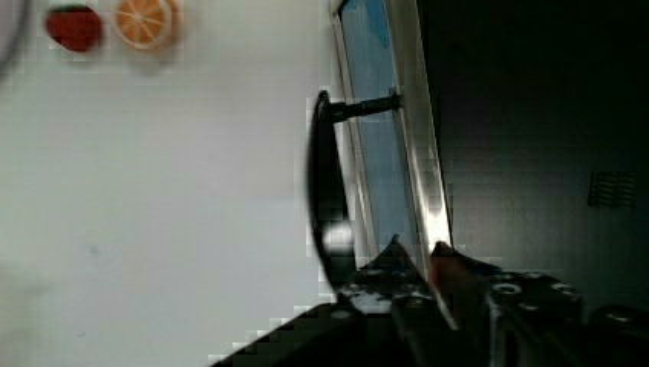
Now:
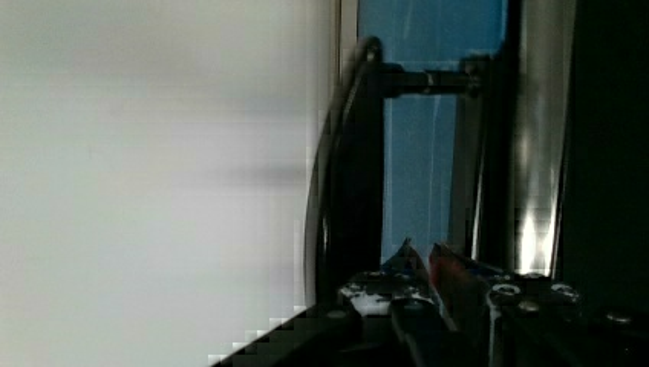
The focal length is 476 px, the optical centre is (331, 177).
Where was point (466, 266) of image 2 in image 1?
on the gripper
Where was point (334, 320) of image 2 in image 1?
on the gripper
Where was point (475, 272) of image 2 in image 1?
on the gripper
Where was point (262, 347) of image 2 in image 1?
on the gripper
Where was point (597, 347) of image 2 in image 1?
on the gripper
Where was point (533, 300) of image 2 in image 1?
on the gripper
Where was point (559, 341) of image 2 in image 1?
on the gripper
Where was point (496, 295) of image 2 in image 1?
on the gripper
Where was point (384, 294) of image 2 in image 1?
on the gripper
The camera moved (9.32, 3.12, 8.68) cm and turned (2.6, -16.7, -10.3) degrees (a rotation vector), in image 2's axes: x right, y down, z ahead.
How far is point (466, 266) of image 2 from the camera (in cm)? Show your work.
In image 1: it moves with the camera, so can't triangulate
Estimated depth ≈ 14.7 cm
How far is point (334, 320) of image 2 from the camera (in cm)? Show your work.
In image 1: it moves with the camera, so can't triangulate
Estimated depth ≈ 10.7 cm
